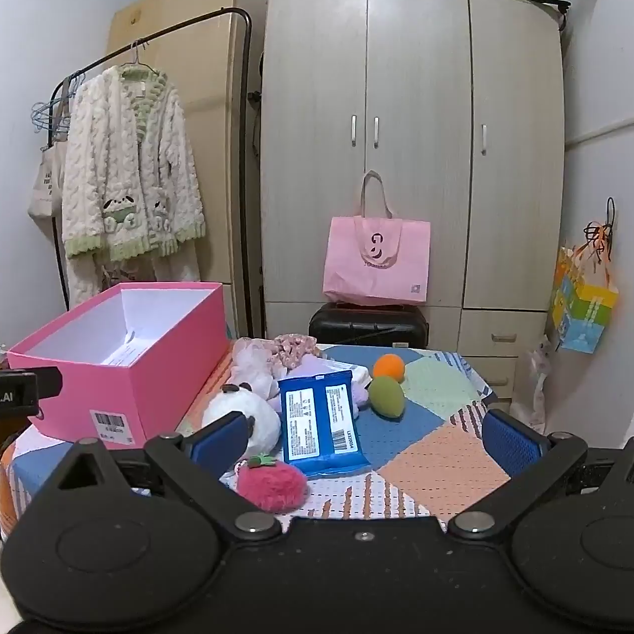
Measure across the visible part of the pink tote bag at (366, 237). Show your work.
Real size ≈ 30.7 cm
Edges: (329, 234), (429, 243)
Size in the image = √((429 - 329)² + (243 - 234)²) = 100 px
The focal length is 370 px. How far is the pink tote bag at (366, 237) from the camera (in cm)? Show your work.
Distance = focal length × real size / size in the image = 370 × 30.7 / 100 = 113.6 cm
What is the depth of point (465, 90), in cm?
99.2
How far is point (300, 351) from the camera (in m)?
0.489
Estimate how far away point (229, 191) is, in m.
1.258
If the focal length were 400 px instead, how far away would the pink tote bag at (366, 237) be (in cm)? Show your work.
Distance = focal length × real size / size in the image = 400 × 30.7 / 100 = 122.8 cm
